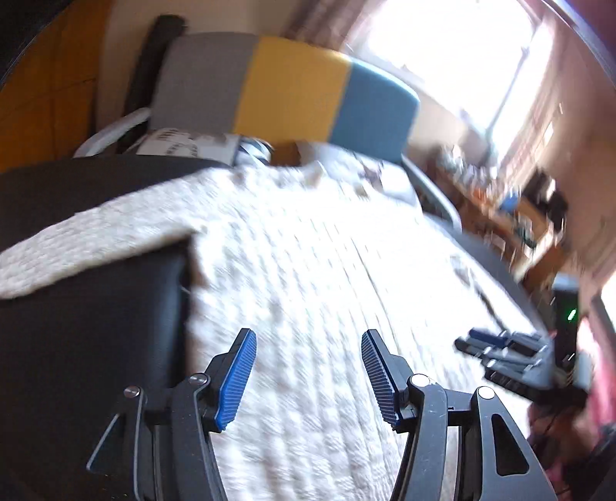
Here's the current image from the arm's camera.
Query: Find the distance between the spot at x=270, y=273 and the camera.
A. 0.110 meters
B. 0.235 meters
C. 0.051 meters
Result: B
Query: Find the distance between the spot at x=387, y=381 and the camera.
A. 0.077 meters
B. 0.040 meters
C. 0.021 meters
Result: A
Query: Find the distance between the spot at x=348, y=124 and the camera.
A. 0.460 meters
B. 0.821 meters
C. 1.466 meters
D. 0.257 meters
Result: B
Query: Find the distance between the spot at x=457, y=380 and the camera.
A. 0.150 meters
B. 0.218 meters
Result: B
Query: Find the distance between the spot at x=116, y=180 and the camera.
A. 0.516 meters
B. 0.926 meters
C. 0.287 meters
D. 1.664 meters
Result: C
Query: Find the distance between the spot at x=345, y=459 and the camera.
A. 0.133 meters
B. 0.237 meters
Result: A
